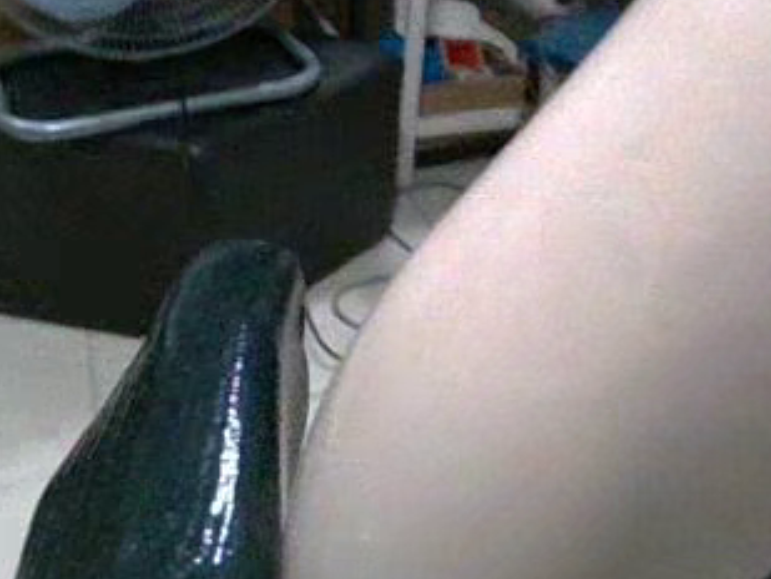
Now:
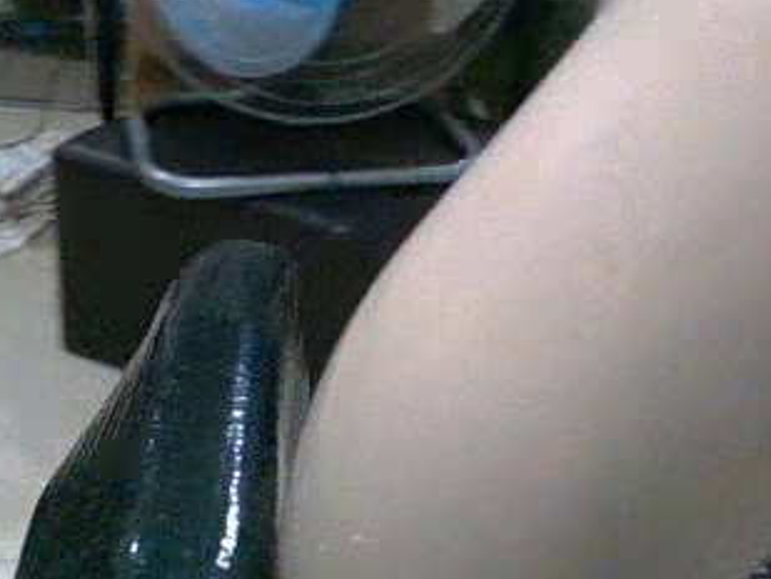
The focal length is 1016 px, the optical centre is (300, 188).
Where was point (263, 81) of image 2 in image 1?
[103, 22]
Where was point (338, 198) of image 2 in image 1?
[190, 123]
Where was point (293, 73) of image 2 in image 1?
[130, 12]
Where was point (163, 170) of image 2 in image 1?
[21, 119]
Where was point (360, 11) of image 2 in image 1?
out of view
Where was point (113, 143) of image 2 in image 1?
out of view
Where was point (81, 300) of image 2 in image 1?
out of view
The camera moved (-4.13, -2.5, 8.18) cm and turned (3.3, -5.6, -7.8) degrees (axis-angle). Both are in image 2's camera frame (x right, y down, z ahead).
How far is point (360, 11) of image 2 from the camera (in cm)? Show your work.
In image 1: out of view, so can't triangulate
Depth: about 97.3 cm
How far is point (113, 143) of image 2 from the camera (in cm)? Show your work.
In image 1: out of view, so can't triangulate
Depth: about 106.3 cm
